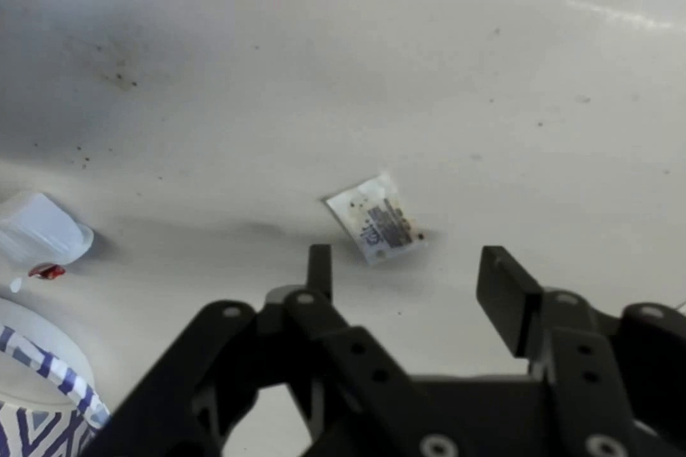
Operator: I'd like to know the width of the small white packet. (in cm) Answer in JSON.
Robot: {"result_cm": 2.4}
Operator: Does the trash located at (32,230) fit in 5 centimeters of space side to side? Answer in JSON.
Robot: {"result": true}
